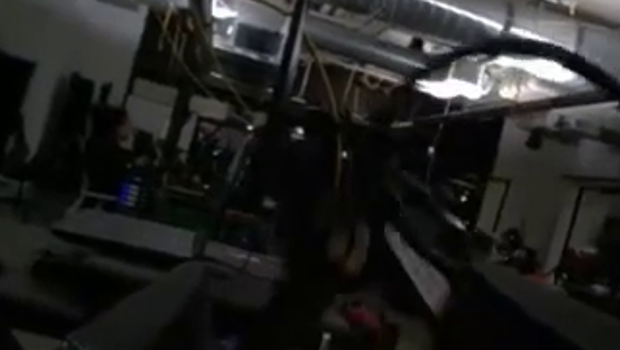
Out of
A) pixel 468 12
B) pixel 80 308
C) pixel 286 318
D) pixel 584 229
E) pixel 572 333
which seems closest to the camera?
pixel 572 333

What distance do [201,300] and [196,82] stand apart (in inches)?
194.30

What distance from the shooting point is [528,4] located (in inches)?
182.91

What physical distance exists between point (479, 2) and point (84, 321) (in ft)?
13.847

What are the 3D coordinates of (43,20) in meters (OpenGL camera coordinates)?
(-2.192, 1.268, -5.054)

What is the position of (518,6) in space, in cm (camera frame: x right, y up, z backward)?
(151.6, 122.5, -465.5)

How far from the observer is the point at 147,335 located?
7.6cm

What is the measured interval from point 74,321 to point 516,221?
15.770ft

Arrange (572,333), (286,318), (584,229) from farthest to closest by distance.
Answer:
(584,229)
(286,318)
(572,333)

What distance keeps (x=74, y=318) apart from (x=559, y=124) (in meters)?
5.101

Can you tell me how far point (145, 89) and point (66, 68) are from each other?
0.723 metres

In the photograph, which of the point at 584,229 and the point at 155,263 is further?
the point at 584,229

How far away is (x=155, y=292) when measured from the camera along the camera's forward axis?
9.0cm

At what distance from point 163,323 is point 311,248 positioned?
38.6 centimetres

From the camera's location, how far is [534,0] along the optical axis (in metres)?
4.580

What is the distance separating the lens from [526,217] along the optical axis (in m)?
5.295

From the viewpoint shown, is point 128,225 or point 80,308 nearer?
point 80,308

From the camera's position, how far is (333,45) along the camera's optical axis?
5.356 m

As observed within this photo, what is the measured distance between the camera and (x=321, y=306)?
19.90 inches

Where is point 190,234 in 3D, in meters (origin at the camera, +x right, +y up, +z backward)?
(-0.241, -0.120, -1.252)

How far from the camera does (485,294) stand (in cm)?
10.1

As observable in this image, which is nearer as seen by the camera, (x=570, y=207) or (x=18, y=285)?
(x=18, y=285)

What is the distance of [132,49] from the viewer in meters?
5.043
